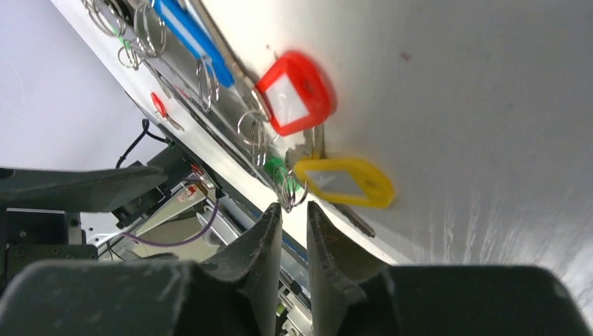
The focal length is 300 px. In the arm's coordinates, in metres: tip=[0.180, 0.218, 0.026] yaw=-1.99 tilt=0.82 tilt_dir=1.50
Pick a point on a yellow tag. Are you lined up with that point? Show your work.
Yellow tag: pixel (347, 181)
Spot straight below the gripper: (311, 191)
Gap right in the image ~ 0.017 m
Gap up in the image ~ 0.045 m
Image right, in the arm's axes = (cos(yaw), sin(yaw)) = (cos(-1.99), sin(-1.99)) = (-0.407, -0.913)
Image up, in the arm's axes = (-sin(yaw), cos(yaw)) = (0.913, -0.407)
Move = gap right * image right + gap up * image up = 0.017 * (-0.407, -0.913) + 0.045 * (0.913, -0.407) = (0.034, -0.034) m
Target = tip + move = (0.180, 0.218) + (0.034, -0.034) = (0.214, 0.184) m
Distance to move = sqrt(0.034**2 + (-0.034)**2) = 0.048 m
Lined up (within 0.02 m)? 0.048 >= 0.02, so no
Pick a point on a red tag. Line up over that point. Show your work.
Red tag: pixel (293, 87)
Spot straight below the gripper: (311, 191)
Gap right in the image ~ -0.008 m
Gap up in the image ~ 0.074 m
Image right, in the arm's axes = (cos(yaw), sin(yaw)) = (cos(-1.99), sin(-1.99)) = (-0.407, -0.913)
Image up, in the arm's axes = (-sin(yaw), cos(yaw)) = (0.913, -0.407)
Move = gap right * image right + gap up * image up = -0.008 * (-0.407, -0.913) + 0.074 * (0.913, -0.407) = (0.071, -0.023) m
Target = tip + move = (0.180, 0.218) + (0.071, -0.023) = (0.251, 0.195) m
Distance to move = sqrt(0.071**2 + (-0.023)**2) = 0.075 m
Lined up to begin with (within 0.02 m)? 0.075 >= 0.02, so no
